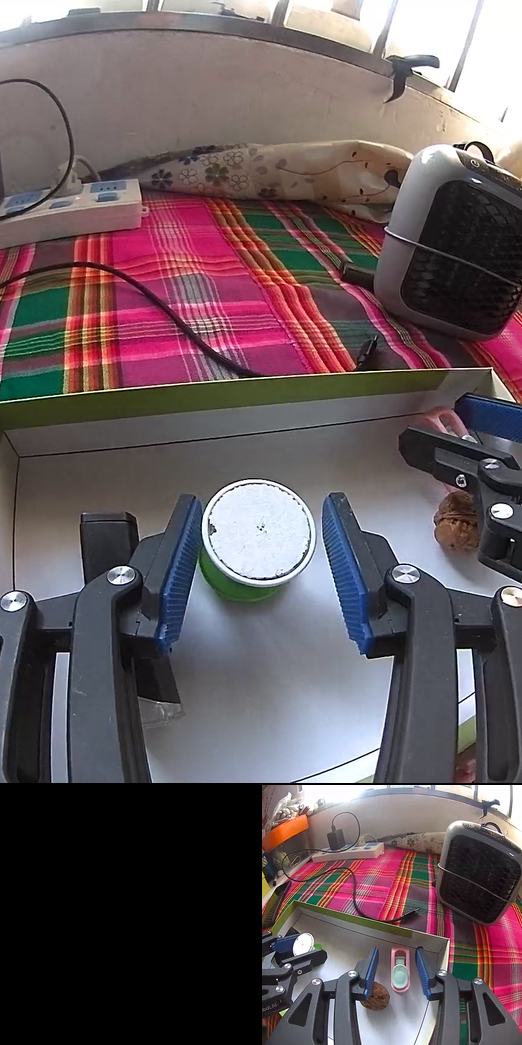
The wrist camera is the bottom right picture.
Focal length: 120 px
Looking through the camera, the mint insert @ <400, 969> is about one hundred five millimetres away.
The z-distance from the camera to the grey heater @ <481, 873> is one hundred ten millimetres.
From the lens, the walnut @ <376, 999> is about eighty-eight millimetres away.
Of the surface at <369, 832> and the surface at <346, 861>, the one nearer the lens is the surface at <346, 861>.
The picture puts the surface at <462, 931> at a depth of one hundred fifty-three millimetres.
Along the optical axis, the surface at <346, 930> is offset behind the surface at <473, 982> by one hundred millimetres.
In this photo, of the surface at <413, 969> and the surface at <379, 818>, the one closer to the camera is the surface at <413, 969>.
The distance separating the grey heater @ <481, 873> and the walnut @ <376, 999> is roughly one hundred seventy millimetres.
